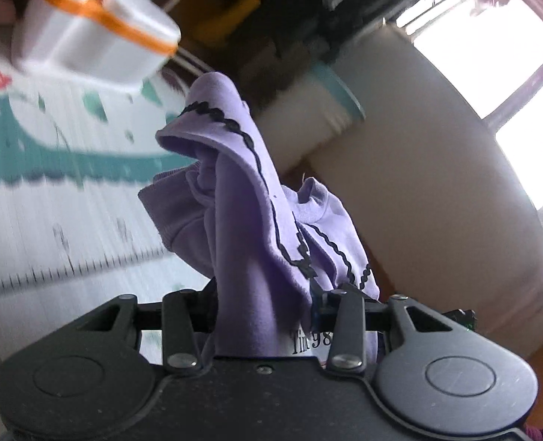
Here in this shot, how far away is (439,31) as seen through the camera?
1127 millimetres

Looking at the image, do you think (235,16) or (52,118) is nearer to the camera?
(52,118)

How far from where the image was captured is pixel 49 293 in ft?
0.669

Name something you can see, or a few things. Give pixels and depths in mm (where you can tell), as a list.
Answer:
- orange band (128, 30)
- white play mat (58, 214): 261 mm

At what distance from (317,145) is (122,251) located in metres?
0.980

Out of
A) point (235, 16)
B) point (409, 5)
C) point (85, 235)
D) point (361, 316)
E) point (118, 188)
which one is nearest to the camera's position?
point (361, 316)

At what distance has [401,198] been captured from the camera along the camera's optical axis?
1200 millimetres

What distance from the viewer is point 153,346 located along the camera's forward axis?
27.2 cm

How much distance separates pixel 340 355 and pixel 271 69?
148.6 cm

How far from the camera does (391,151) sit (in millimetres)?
1204

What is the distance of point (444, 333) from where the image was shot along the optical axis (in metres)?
0.064

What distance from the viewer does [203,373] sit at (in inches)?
2.25

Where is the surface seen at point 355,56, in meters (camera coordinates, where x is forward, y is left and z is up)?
(1.241, -0.452, 0.869)

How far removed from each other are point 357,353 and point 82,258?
311 millimetres

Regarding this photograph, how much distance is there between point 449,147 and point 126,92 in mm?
1327

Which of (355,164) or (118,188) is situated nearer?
(118,188)

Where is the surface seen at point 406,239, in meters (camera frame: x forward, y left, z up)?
(1.198, -0.636, -0.088)

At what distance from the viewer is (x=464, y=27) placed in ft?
3.446
